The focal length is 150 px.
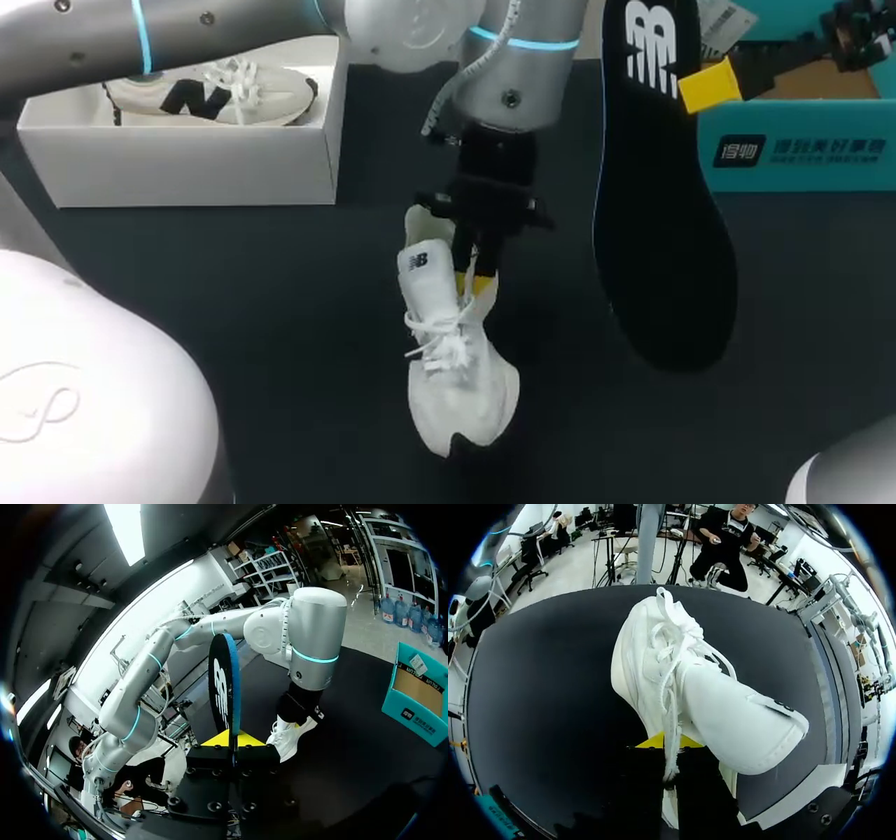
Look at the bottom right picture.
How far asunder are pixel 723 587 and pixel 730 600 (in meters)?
1.751

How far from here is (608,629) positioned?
304 millimetres

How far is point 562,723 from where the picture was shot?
21.7 cm

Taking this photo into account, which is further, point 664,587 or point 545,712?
point 664,587

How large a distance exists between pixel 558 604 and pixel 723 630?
49.2cm

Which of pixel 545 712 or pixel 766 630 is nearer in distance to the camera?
pixel 545 712

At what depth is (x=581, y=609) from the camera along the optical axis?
1.036 ft

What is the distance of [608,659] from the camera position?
279 millimetres

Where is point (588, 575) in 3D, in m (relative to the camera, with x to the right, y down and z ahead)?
(-1.187, -1.457, 1.520)

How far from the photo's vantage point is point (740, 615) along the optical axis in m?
0.400

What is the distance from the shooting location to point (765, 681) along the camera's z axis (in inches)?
12.71

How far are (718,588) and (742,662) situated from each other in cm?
170.0

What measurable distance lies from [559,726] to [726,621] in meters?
0.473

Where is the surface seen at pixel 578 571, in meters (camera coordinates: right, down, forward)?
(-1.447, -1.642, 1.548)

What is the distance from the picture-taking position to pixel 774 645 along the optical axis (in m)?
0.383

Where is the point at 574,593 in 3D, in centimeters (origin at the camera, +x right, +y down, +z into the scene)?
(-30.0, -25.8, 33.5)

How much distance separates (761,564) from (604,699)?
14.680 feet

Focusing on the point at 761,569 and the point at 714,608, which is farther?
the point at 761,569

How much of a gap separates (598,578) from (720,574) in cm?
156.5

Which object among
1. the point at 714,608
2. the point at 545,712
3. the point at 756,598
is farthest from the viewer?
the point at 756,598

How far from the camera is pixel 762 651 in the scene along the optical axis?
359 millimetres

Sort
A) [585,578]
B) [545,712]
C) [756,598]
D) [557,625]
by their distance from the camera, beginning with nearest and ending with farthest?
[545,712] < [557,625] < [585,578] < [756,598]

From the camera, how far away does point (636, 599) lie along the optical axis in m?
0.351
